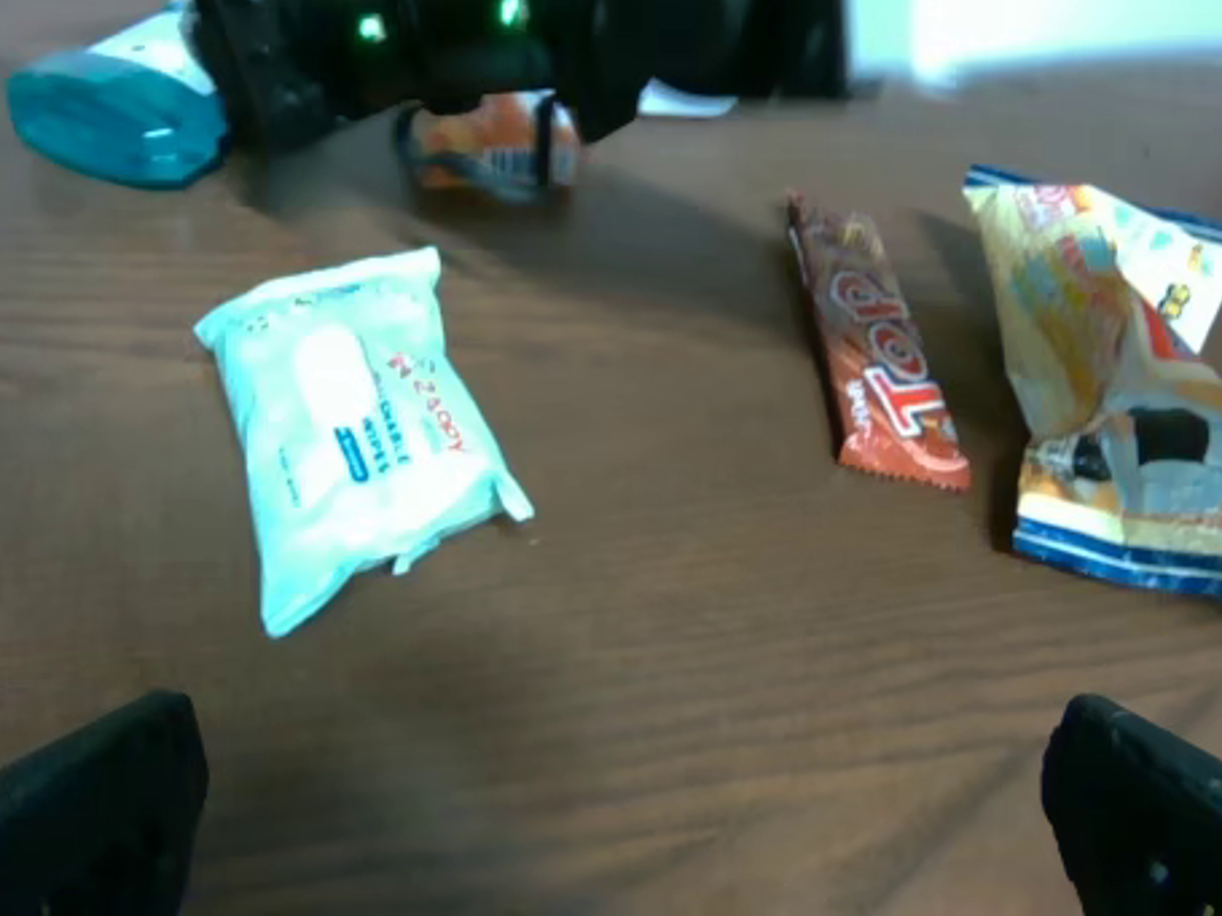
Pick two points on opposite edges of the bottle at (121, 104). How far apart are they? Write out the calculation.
True size: about 6.5 cm
Opposite edges: (94, 46), (160, 187)
Size in pixels = sqrt((160 - 94)^2 + (187 - 46)^2) = 156 px
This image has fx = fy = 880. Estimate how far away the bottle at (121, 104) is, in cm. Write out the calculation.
Distance = focal length * true size / size in pixels = 880 * 6.5 / 156 = 36.7 cm
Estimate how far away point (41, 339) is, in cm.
29.4
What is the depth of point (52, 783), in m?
0.07
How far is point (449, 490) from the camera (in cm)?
24.7
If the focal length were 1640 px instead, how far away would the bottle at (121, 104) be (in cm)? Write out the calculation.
Distance = focal length * true size / size in pixels = 1640 * 6.5 / 156 = 68.3 cm
